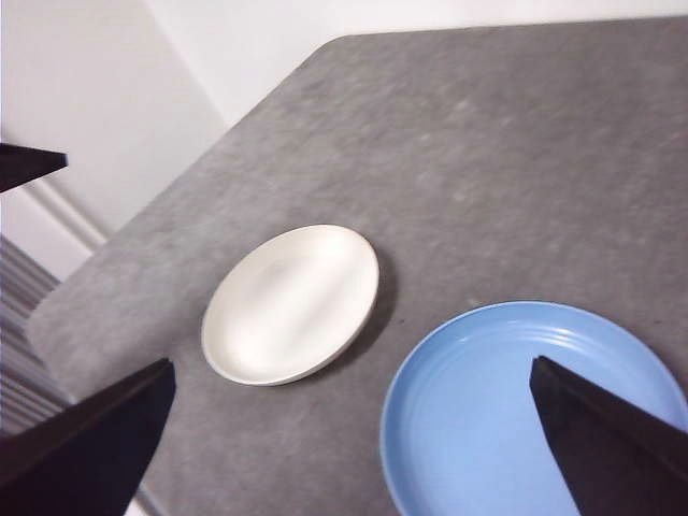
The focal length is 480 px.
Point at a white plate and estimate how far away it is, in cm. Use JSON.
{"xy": [292, 304], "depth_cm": 51.4}
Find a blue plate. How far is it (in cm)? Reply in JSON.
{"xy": [505, 409], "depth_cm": 35.6}
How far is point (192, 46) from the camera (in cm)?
126.0
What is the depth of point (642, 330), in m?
0.361
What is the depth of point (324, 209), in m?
0.611
